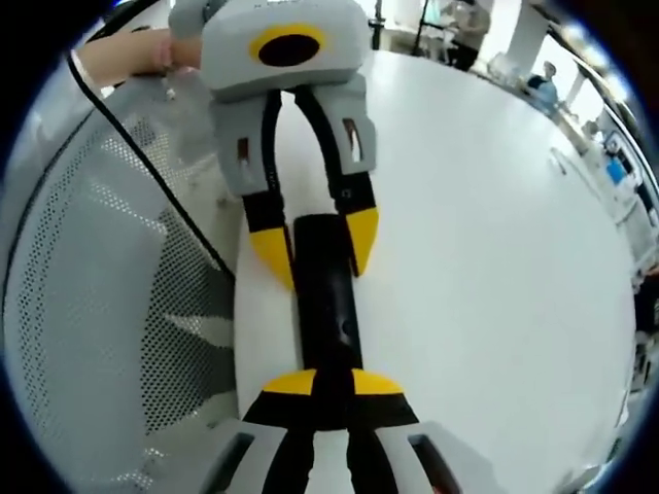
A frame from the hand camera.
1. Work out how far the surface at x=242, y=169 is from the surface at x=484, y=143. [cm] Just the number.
33.4
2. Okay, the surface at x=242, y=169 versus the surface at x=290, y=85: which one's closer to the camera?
surface at x=290, y=85
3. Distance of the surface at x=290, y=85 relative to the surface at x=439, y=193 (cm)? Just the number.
16.6
